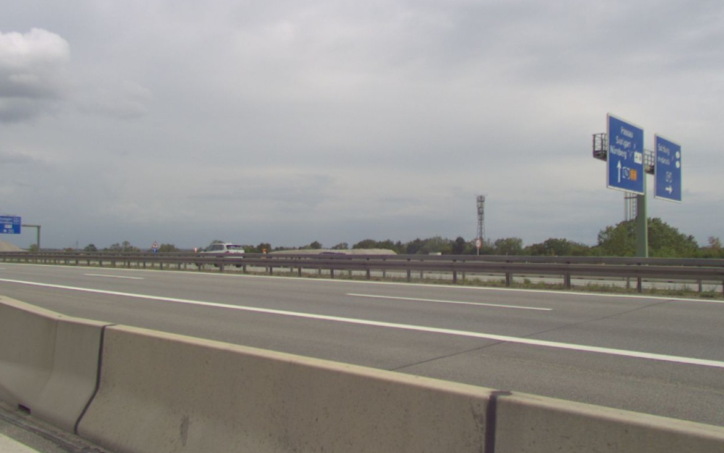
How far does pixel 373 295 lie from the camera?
16.7 metres

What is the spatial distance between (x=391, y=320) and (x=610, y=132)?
96.5ft

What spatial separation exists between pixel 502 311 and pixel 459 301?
2.24 m

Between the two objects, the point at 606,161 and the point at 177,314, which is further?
the point at 606,161

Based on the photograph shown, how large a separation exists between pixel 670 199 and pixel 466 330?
39742mm

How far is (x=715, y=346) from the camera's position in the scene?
27.0 ft

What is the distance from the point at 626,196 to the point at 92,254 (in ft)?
118

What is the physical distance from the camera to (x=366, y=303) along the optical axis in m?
14.6

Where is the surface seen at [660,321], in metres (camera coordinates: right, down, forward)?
(5.24, 1.62, 10.91)

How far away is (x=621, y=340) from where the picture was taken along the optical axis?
28.9 ft

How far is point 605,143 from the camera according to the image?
35.7m

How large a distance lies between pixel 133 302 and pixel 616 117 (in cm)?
3081

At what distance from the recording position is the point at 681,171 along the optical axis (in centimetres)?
4584

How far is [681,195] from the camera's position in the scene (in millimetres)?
45733

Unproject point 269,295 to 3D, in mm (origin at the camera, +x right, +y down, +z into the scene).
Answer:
(-2620, 1892, 17236)

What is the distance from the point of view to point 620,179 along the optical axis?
122 feet

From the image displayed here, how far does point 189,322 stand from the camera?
1157 cm

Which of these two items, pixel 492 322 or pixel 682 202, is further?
pixel 682 202

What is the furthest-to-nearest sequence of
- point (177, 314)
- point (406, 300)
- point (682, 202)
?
point (682, 202)
point (406, 300)
point (177, 314)

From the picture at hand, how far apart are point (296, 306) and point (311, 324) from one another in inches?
127

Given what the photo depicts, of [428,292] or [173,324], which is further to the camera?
[428,292]

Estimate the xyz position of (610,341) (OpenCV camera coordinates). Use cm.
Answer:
(351, 158, 877)

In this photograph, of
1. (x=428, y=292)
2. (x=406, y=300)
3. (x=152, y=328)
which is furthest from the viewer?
(x=428, y=292)
